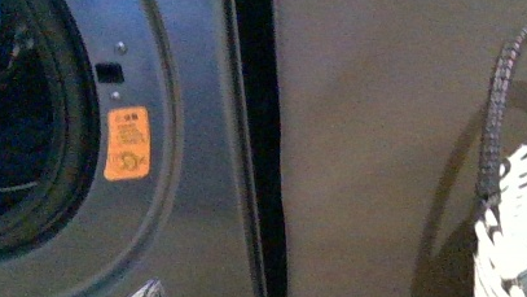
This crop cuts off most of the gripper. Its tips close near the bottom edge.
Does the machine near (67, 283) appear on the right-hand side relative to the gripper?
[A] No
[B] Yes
A
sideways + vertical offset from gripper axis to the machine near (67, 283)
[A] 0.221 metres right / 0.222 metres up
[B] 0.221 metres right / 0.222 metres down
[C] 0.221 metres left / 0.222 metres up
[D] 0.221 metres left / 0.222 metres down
D
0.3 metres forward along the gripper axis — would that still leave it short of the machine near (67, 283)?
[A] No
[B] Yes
A
